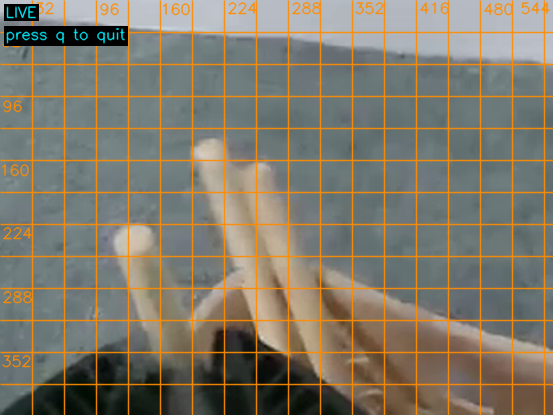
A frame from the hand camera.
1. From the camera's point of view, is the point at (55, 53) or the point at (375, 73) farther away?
The point at (55, 53), by depth.
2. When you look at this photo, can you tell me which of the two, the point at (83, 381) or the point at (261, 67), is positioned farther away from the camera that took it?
The farther one is the point at (261, 67).
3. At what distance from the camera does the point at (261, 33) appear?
The camera is 0.456 m from the point at (261, 33).
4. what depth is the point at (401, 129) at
Approximately 0.375 m.
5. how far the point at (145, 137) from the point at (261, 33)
It's about 0.088 m.
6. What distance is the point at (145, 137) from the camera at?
Depth: 0.415 m.
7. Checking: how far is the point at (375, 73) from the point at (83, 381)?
About 0.301 m apart.
